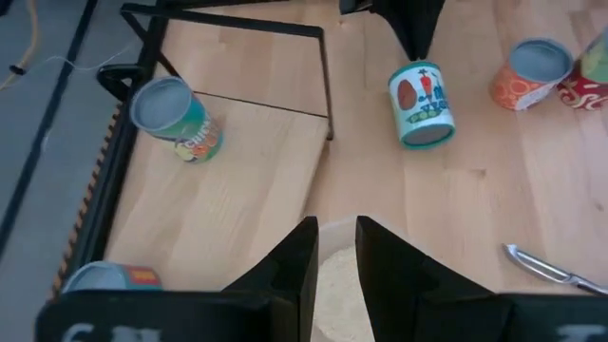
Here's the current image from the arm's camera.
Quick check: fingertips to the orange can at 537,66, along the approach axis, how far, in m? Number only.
0.272
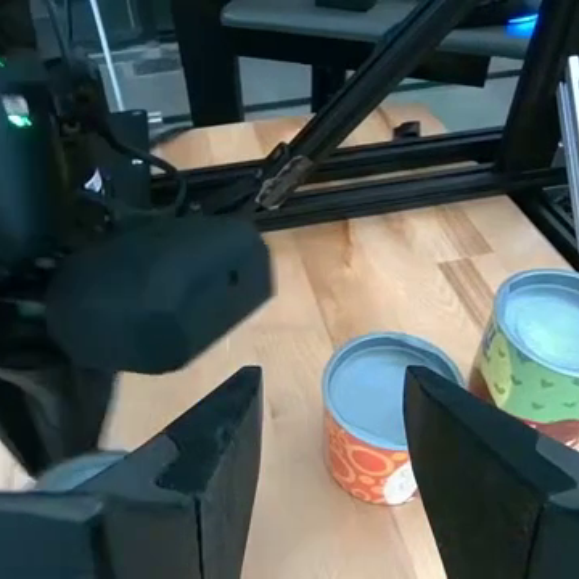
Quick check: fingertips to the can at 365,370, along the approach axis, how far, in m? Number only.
0.123
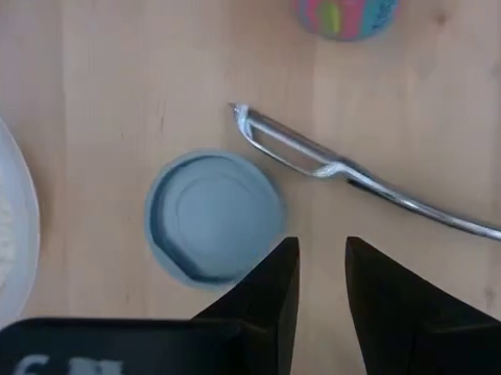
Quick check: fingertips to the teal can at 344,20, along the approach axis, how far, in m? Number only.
0.071
